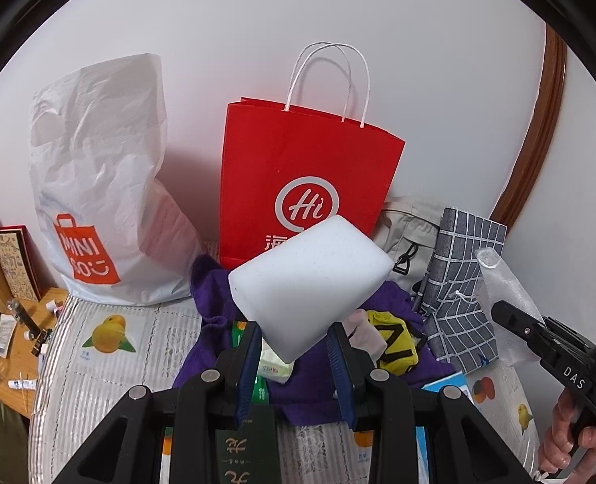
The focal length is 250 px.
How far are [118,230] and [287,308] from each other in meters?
0.20

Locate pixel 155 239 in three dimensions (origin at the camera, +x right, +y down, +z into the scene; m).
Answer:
(-0.160, -0.006, 0.245)

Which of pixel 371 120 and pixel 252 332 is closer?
pixel 252 332

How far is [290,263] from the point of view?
0.12 meters

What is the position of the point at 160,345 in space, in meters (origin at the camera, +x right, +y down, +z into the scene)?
(-0.185, 0.134, 0.271)

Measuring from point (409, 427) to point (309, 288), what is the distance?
0.08 m

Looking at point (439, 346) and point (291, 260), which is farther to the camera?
point (439, 346)

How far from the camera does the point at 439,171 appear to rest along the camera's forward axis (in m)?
0.47

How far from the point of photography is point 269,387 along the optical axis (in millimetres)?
262

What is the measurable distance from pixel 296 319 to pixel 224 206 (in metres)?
0.24

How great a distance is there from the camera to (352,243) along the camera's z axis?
13.6cm

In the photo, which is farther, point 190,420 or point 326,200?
point 326,200

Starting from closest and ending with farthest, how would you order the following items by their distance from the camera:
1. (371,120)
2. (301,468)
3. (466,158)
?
(301,468) → (371,120) → (466,158)

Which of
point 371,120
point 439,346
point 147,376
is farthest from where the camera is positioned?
point 371,120

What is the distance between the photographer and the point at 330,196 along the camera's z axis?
1.050 feet

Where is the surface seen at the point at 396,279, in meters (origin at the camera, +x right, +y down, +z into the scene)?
(0.182, 0.067, 0.427)

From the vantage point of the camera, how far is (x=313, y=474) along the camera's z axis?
18.4 cm

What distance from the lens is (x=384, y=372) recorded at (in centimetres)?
7.4

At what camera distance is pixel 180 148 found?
352 millimetres

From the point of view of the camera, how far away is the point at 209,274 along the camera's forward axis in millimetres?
347

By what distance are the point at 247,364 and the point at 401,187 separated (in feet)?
1.59

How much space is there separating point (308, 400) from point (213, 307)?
0.576 ft

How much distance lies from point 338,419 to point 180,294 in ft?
0.90
